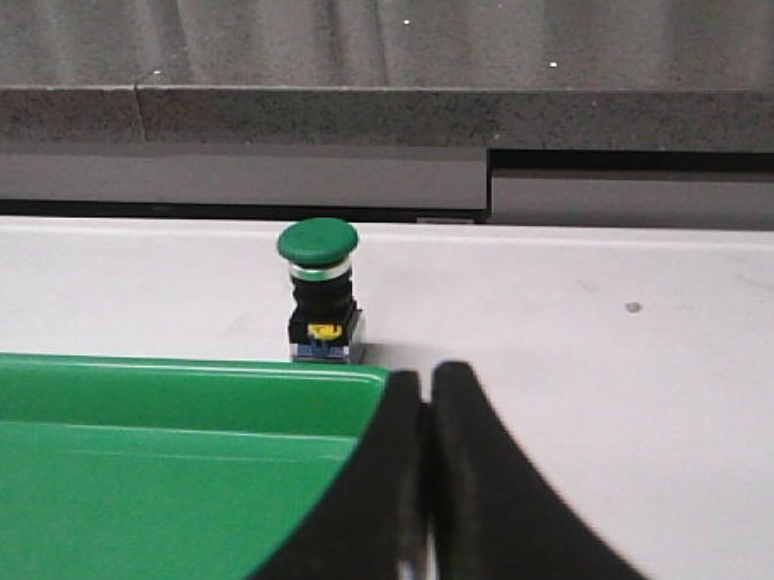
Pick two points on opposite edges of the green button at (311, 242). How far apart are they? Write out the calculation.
Physical size ≈ 3.7 cm
Opposite edges: (278, 242), (358, 242)
Apparent size = 358 − 278 = 80 px
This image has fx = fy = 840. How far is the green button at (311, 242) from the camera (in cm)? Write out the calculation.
Distance = focal length × physical size / apparent size = 840 × 3.7 / 80 = 38.9 cm
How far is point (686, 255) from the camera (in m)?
0.51
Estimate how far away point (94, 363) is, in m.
0.39
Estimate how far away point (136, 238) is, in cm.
56.0
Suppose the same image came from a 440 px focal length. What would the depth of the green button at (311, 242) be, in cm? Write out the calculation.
Distance = focal length × physical size / apparent size = 440 × 3.7 / 80 = 20.4 cm
